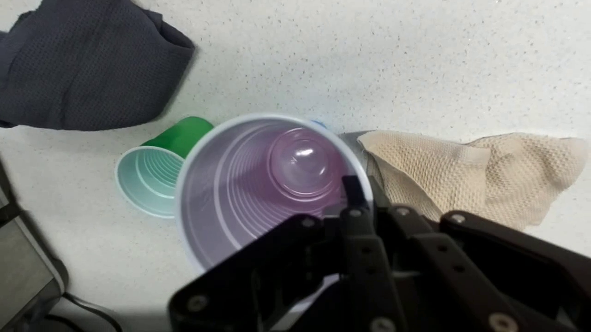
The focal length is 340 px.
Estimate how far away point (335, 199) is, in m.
0.252
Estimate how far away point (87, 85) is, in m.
0.383
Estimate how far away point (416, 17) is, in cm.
35.7
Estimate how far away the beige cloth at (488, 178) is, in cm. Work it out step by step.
Real size ≈ 25.0 cm
Edges: (368, 167), (569, 186)
Size in the image = sqrt((569 - 368)^2 + (186 - 167)^2) = 202 px
Distance = focal length * real size / size in the image = 340 * 25.0 / 202 = 42.1 cm
